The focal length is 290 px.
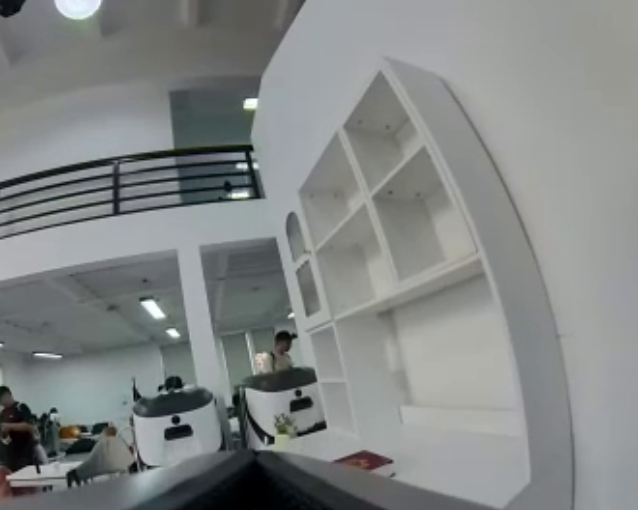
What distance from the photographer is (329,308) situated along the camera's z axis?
120.7 cm

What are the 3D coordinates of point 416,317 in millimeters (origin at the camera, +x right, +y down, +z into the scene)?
(408, 247, 1188)

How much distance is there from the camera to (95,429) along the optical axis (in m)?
3.620

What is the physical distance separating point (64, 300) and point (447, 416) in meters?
4.216

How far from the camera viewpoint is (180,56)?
11.003ft

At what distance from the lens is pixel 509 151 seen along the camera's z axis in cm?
78.3

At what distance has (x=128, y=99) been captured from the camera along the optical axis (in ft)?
10.488

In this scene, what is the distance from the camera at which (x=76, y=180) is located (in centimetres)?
248.2

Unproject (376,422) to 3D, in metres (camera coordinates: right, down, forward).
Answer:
(0.260, 0.675, 1.090)

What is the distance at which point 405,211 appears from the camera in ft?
3.277

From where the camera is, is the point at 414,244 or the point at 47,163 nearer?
the point at 414,244

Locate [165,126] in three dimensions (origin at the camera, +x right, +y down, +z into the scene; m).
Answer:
(-1.824, -1.680, 3.267)

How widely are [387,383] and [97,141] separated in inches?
152.95

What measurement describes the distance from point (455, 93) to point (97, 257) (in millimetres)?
2752

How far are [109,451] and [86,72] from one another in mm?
4299

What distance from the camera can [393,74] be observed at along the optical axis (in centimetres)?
80.8

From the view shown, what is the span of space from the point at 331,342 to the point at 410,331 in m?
0.396

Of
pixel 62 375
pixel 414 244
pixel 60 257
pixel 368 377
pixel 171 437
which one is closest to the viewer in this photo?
pixel 414 244

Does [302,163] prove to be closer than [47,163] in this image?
Yes

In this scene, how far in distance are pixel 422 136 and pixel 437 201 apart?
1.052ft

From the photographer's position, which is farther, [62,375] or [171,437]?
[62,375]

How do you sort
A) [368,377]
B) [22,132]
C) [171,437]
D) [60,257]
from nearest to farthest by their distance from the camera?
[368,377] < [171,437] < [60,257] < [22,132]

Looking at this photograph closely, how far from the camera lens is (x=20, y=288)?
7.434 ft
